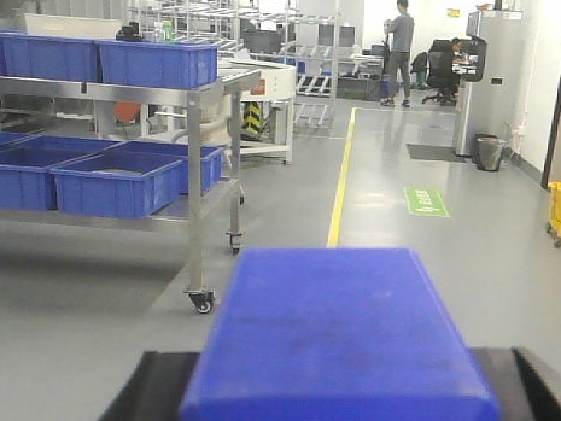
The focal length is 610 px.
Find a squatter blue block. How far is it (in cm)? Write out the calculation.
Location: (342, 393)
Endpoints: (186, 392), (491, 392)
Size in pixels = 491 - 186 = 305 px
Real size ≈ 3.8 cm
Distance = focal length · real size / size in pixels = 610 · 3.8 / 305 = 7.6 cm
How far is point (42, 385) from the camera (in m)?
1.81
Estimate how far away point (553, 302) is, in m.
2.57
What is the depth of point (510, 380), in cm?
9.7
